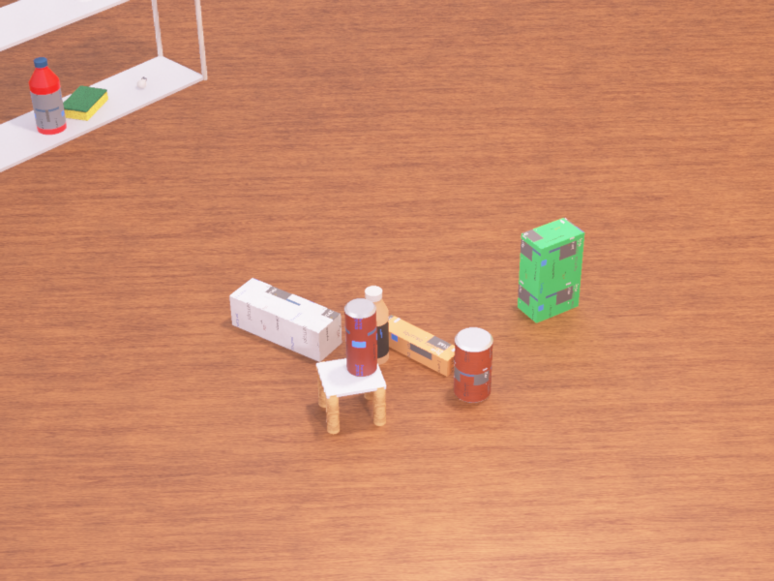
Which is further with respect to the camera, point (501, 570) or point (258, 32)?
point (258, 32)

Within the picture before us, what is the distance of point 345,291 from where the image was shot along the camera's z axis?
8.897ft

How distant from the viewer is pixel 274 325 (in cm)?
255.7

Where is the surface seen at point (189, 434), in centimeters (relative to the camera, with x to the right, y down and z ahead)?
(-34.0, 24.7, 237.9)

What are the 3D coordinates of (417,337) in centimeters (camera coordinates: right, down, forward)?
(5.6, 8.6, 253.1)

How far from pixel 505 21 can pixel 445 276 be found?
1.191m

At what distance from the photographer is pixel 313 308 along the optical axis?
8.376ft

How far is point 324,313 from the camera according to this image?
2540 millimetres

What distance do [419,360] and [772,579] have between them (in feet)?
2.446

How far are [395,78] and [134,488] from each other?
4.948 feet

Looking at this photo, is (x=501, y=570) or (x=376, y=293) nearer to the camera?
(x=501, y=570)

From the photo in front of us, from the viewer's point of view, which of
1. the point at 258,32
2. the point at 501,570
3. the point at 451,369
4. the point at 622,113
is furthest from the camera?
the point at 258,32

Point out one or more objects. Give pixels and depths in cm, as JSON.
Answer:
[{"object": "can", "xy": [472, 365], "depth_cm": 238.3}]

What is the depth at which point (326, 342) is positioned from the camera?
2.530 metres

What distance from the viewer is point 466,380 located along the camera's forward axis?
2.405 m

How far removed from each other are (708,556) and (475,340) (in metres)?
0.533

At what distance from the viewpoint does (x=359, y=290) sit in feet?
8.912

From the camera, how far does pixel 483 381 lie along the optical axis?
2409 mm
